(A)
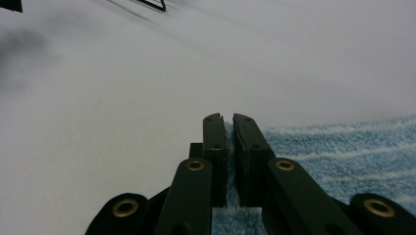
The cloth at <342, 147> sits fifteen centimetres from the camera.
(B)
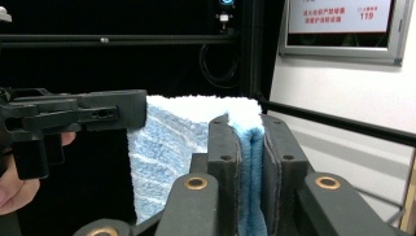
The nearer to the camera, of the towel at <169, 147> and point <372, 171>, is the towel at <169, 147>.
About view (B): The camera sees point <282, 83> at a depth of one hundred sixty-two centimetres.
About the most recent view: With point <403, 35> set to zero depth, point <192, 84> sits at thirty-three centimetres.
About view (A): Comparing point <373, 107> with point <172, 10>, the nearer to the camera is point <373, 107>.
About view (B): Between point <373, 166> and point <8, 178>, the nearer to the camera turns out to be point <8, 178>.
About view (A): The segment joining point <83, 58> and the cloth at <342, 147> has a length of twenty-nine centimetres.
